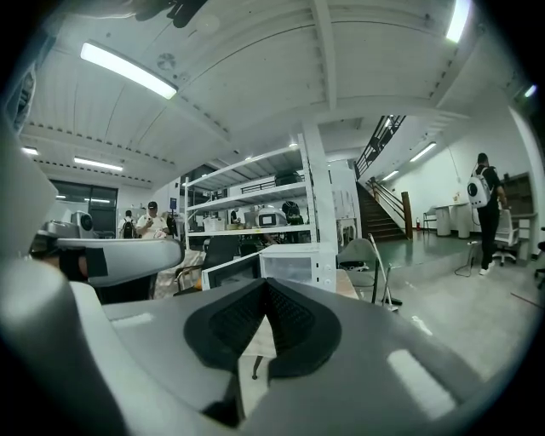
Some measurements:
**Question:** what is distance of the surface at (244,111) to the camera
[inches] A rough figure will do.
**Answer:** 69 inches.

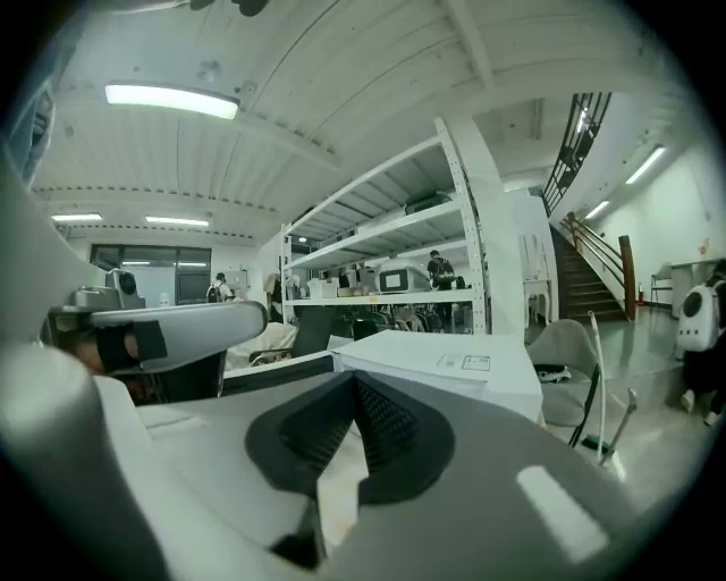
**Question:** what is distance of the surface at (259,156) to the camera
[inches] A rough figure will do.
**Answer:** 67 inches.

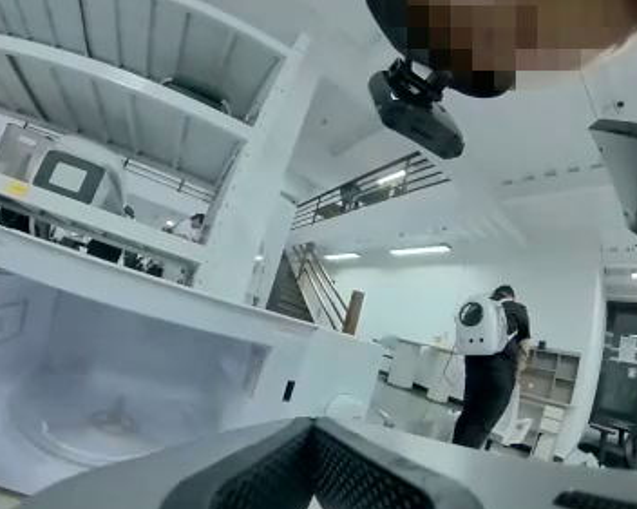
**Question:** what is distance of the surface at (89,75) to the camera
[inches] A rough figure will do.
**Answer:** 24 inches.

